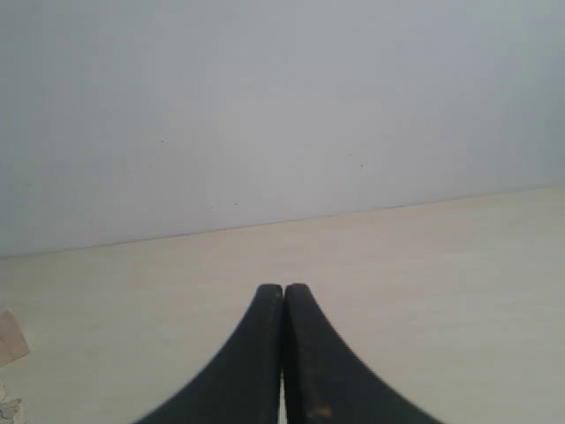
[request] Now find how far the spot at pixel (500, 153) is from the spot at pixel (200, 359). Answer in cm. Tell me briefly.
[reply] 51.6 cm or so.
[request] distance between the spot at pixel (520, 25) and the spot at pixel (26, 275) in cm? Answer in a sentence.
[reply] It comes to 78.9 cm.
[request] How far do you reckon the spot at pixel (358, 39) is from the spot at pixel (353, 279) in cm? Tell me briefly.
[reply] Just about 31.4 cm.
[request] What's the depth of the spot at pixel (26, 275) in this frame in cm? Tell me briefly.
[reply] Roughly 67.0 cm from the viewpoint.
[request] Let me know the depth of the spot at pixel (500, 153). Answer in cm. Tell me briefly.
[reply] About 65.6 cm from the camera.
